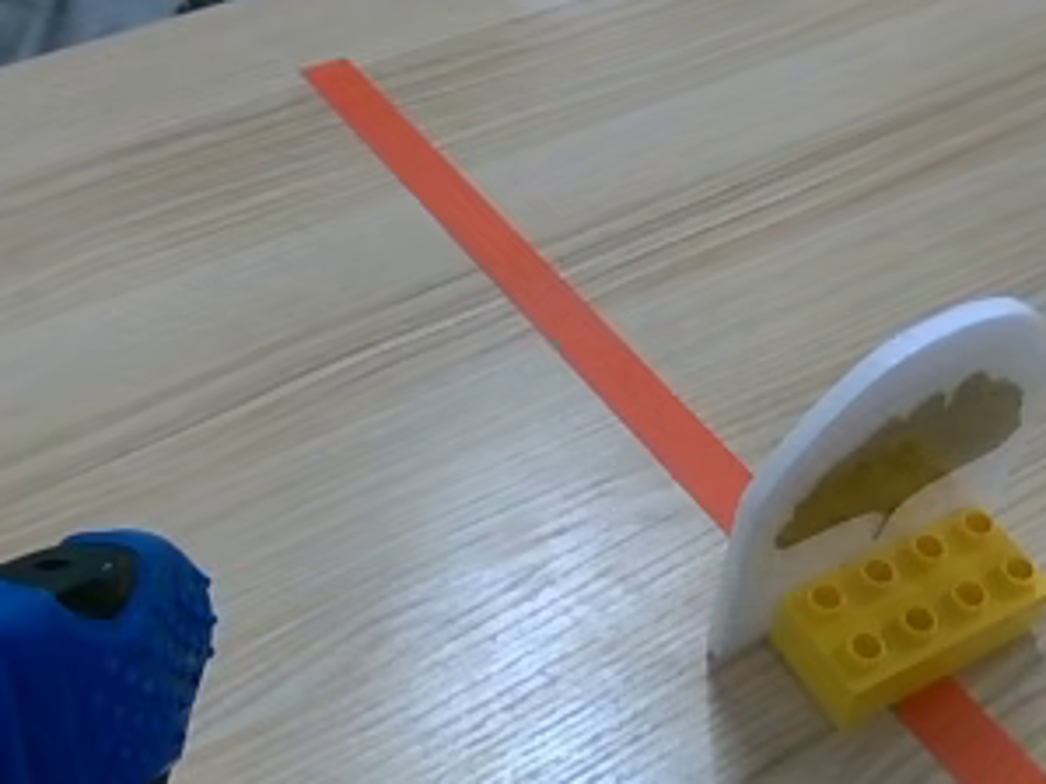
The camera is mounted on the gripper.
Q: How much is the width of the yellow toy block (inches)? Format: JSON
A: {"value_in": 1.4}
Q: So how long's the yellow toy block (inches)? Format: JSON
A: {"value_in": 2.6}
